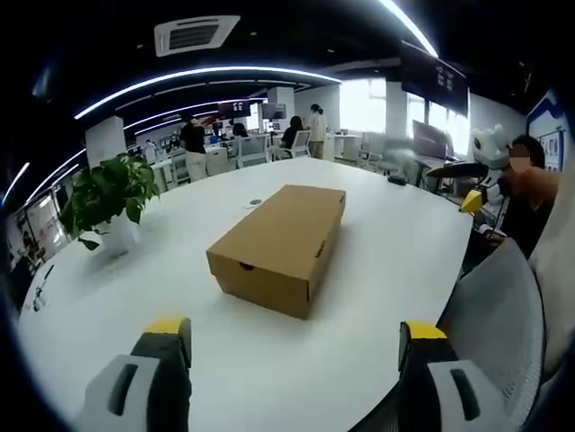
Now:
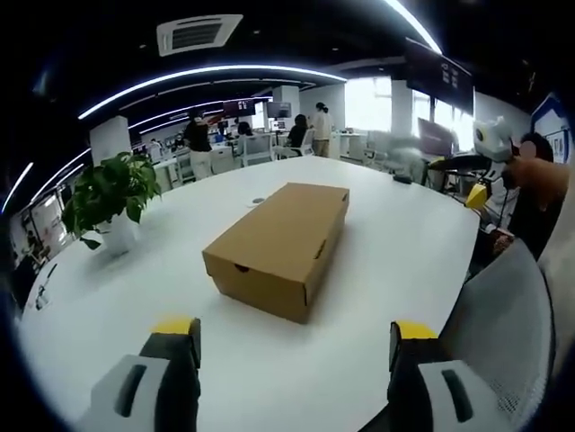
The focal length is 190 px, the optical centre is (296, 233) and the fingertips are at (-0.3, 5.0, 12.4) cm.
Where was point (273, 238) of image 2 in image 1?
[275, 239]
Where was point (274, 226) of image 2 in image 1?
[275, 227]
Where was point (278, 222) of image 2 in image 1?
[278, 224]
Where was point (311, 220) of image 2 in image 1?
[310, 222]
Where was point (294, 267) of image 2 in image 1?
[297, 266]
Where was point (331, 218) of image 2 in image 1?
[330, 219]
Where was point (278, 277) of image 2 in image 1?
[283, 275]
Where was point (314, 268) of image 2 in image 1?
[315, 266]
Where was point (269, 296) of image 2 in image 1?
[272, 293]
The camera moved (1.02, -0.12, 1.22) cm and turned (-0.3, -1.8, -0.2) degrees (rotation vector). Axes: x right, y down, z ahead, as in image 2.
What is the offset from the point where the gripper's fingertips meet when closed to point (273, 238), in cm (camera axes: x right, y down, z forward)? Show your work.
In image 1: (275, 239)
Lens distortion: small
With the camera's turn undone = (275, 239) rotated by (0.3, 1.8, 0.2) degrees = (281, 238)
Disparity in x = 281 - 273 = 8 px, too small to triangulate
Depth ≈ 26.0 cm
Right of the camera = (x - centre x) * depth / focal length = (273 - 296) * 26.0 / 190 = -3.1 cm
Down from the camera = (y - centre y) * depth / focal length = (238 - 233) * 26.0 / 190 = 0.7 cm
Offset = (right, down, depth) - fingertips = (-3.1, 0.7, 26.0) - (-0.3, 5.0, 12.4) = (-2.8, -4.3, 13.6) cm
Is that point where the fingertips would close? no
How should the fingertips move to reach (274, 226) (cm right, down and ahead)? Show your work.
In image 1: (275, 227)
Lens distortion: small
With the camera's turn undone = (275, 227) rotated by (0.3, 1.8, 0.2) degrees = (281, 226)
Disparity in x = 281 - 274 = 7 px, too small to triangulate
Depth ≈ 28.9 cm
Right of the camera = (x - centre x) * depth / focal length = (274 - 296) * 28.9 / 190 = -3.3 cm
Down from the camera = (y - centre y) * depth / focal length = (226 - 233) * 28.9 / 190 = -1.1 cm
Offset = (right, down, depth) - fingertips = (-3.3, -1.1, 28.9) - (-0.3, 5.0, 12.4) = (-3.0, -6.1, 16.5) cm
Is that point where the fingertips would close? no
